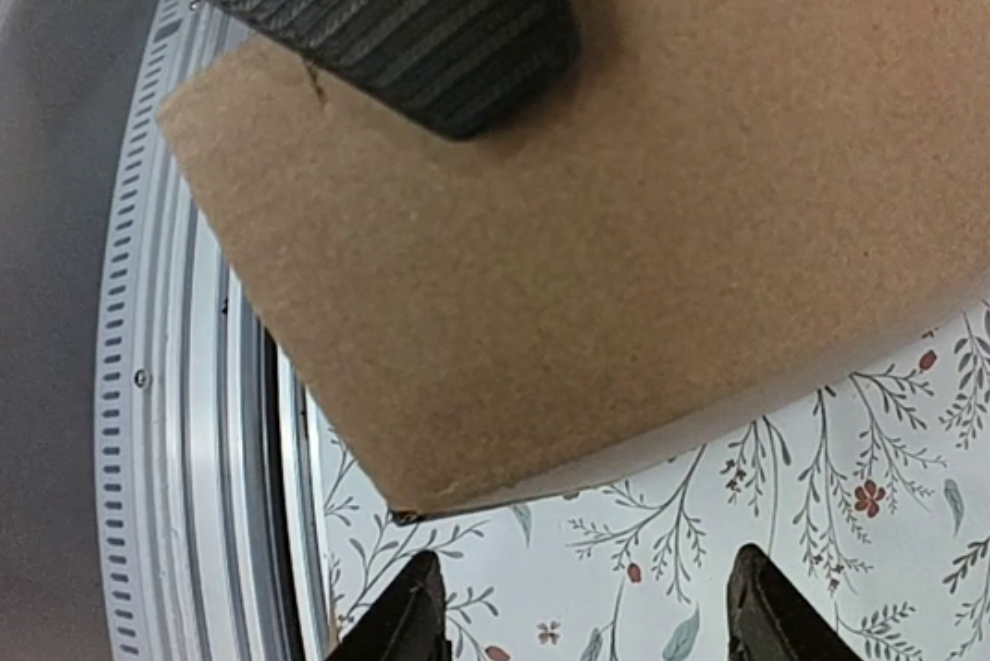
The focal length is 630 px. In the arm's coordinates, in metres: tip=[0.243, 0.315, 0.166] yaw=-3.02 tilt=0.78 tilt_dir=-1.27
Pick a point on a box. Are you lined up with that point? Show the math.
Box: at (868, 80)
Going straight down, the gripper lands at: (651, 508)
Error right in the picture: about 0.039 m
Error up in the picture: about 0.054 m
Picture right, in the arm's axes = (cos(yaw), sin(yaw)) = (cos(-3.02), sin(-3.02)) = (-0.993, -0.121)
Picture up, in the arm's axes = (-sin(yaw), cos(yaw)) = (0.121, -0.993)
Move = error right * picture right + error up * picture up = 0.039 * (-0.993, -0.121) + 0.054 * (0.121, -0.993) = (-0.032, -0.058) m
Goal = tip + move = (0.243, 0.315) + (-0.032, -0.058) = (0.211, 0.257) m
Length of the move = sqrt((-0.032)^2 + (-0.058)^2) = 0.066 m
Lined up (within 0.02 m)? 0.066 >= 0.02, so no
